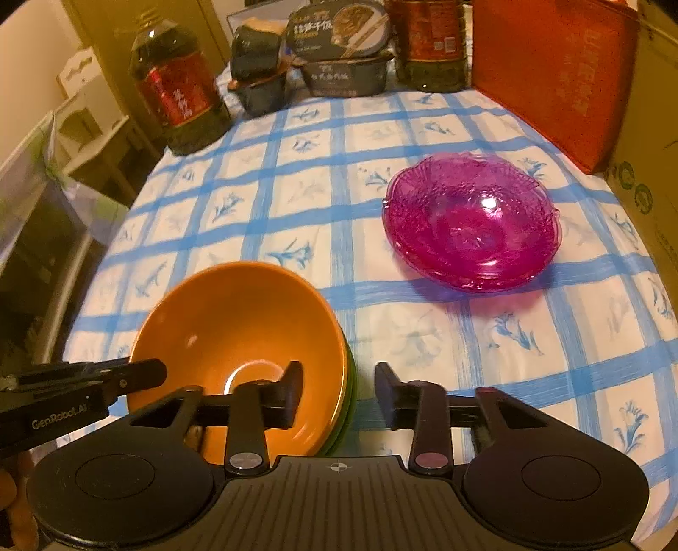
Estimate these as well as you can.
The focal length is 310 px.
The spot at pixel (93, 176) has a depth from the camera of 114.5 centimetres.
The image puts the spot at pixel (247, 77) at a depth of 50.4 centimetres.
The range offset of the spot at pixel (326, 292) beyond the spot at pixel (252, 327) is 11.8 centimetres.
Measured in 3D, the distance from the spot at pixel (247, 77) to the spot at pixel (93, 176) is 123.0 centimetres.
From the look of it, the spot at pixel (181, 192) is 49.5 centimetres from the camera.
